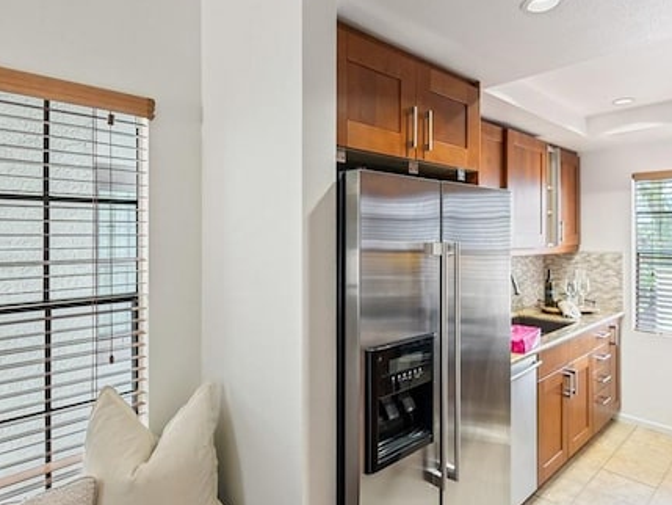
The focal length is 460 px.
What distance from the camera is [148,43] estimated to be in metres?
1.68

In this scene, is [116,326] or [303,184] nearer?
[303,184]

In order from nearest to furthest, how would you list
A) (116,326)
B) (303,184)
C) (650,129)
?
(303,184) → (116,326) → (650,129)

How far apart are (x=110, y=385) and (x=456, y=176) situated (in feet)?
5.48

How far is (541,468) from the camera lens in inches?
108

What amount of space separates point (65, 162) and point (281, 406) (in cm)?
105

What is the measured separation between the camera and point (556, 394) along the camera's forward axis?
289 centimetres

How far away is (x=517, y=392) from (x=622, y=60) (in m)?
1.88

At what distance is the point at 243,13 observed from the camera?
1596 mm

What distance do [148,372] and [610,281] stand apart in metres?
3.84

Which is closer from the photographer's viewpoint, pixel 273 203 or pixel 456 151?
pixel 273 203

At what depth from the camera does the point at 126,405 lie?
1537 millimetres

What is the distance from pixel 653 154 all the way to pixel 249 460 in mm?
3917

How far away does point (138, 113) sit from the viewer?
163 centimetres

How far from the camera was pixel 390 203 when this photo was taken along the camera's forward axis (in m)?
1.47

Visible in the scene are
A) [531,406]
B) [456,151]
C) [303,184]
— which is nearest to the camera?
[303,184]

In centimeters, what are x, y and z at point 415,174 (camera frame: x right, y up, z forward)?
(33, 32, 193)

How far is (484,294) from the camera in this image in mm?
1866

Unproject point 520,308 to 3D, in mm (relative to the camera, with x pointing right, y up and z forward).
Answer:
(1584, -478, 3893)

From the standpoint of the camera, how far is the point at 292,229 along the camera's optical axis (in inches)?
54.2

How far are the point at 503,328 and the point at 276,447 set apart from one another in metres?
1.11

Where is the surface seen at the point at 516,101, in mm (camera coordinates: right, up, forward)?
(1088, 907, 2780)

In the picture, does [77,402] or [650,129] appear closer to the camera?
[77,402]
